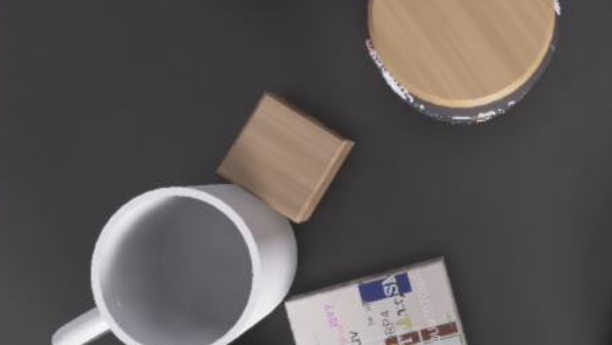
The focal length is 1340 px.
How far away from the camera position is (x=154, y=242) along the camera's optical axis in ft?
1.993

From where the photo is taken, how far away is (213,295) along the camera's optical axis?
62.2 centimetres

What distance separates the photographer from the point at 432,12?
0.501 meters

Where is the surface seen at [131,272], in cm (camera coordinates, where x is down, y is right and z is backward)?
(4.2, -7.3, -56.8)

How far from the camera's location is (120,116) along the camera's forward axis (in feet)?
2.070

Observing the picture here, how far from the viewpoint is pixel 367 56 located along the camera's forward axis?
617 mm

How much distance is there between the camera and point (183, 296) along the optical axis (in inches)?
24.55

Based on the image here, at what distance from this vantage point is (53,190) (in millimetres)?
635

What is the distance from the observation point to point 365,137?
2.026 feet

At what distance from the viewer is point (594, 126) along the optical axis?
1.986 ft
